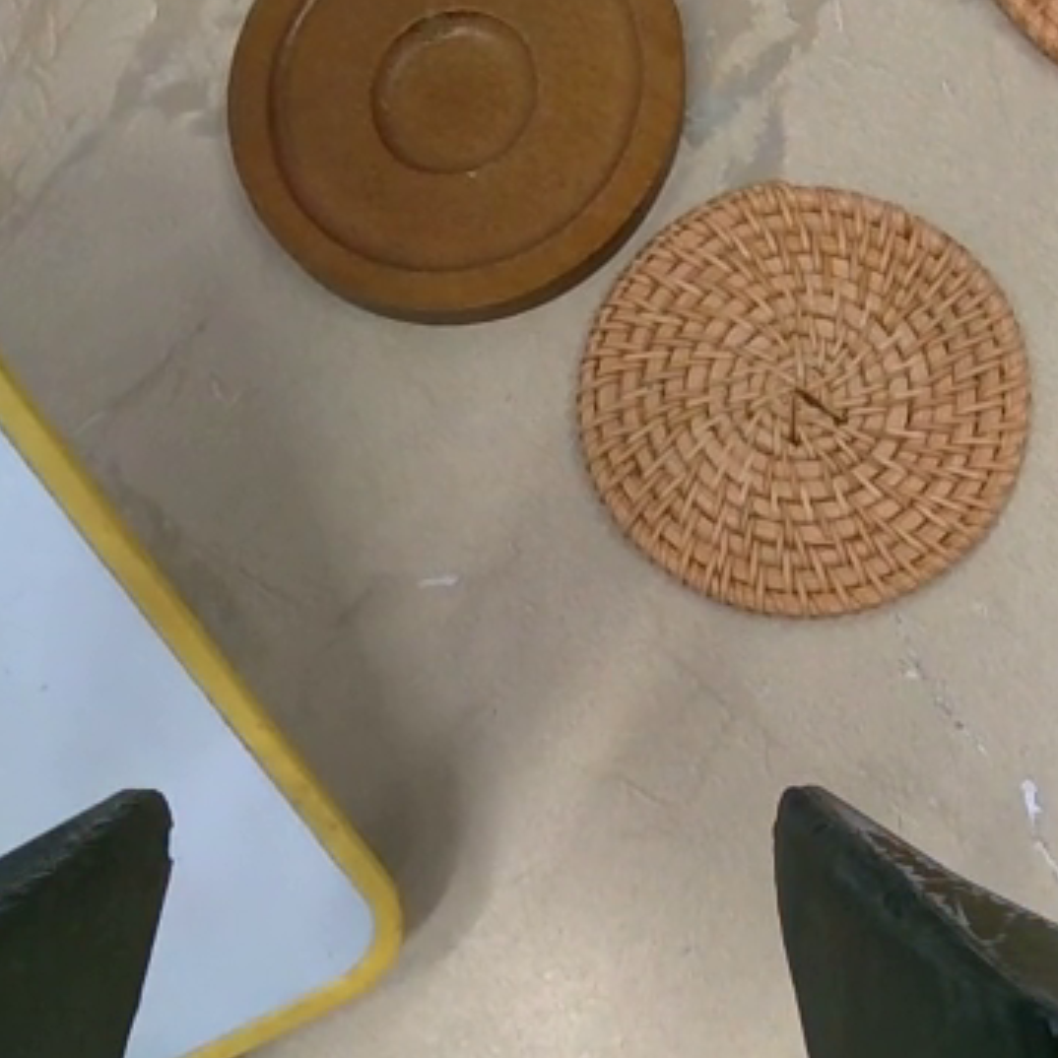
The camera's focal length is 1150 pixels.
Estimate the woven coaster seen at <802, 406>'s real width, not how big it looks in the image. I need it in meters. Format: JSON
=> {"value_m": 0.098}
